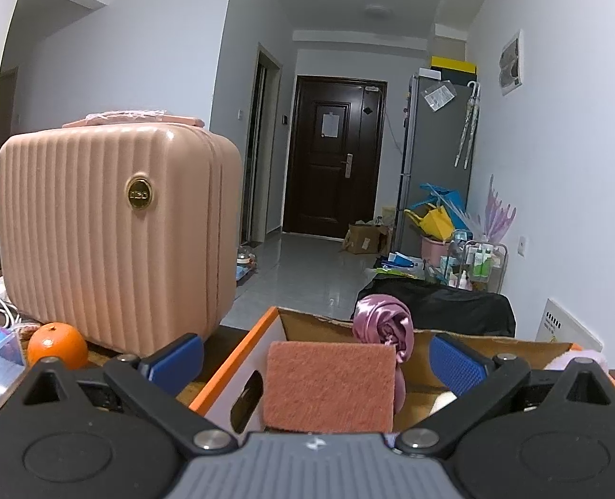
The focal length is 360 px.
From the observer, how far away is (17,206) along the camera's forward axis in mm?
306

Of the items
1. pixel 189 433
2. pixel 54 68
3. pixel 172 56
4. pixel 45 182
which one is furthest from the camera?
pixel 54 68

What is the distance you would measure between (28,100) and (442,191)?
13.577 feet

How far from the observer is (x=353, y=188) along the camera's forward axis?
15.005 ft

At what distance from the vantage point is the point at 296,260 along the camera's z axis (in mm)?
3569

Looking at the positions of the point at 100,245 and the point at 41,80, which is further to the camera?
the point at 41,80

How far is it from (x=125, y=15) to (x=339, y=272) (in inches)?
123.31

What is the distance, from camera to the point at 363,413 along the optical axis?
24.2 cm

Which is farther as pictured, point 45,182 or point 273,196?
point 273,196

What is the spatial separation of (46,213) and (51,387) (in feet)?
1.02

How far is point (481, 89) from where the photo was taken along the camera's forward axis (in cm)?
235.6

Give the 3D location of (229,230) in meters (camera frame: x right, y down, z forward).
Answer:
(-0.084, -0.021, 0.375)

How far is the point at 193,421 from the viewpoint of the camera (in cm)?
6.6

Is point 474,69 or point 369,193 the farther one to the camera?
point 369,193

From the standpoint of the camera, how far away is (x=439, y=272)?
2.21m

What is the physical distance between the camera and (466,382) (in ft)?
0.34

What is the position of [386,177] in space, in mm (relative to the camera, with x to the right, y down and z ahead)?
(1017, -927, 4458)

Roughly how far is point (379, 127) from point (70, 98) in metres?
3.62

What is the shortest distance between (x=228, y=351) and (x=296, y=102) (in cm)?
454.8

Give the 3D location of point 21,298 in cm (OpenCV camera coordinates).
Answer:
(-35.8, 6.1, 33.5)

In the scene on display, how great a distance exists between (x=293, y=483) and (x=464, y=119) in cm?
297.5

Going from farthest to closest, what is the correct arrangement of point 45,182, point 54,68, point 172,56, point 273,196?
point 273,196 → point 54,68 → point 172,56 → point 45,182

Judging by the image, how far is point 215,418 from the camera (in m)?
0.20
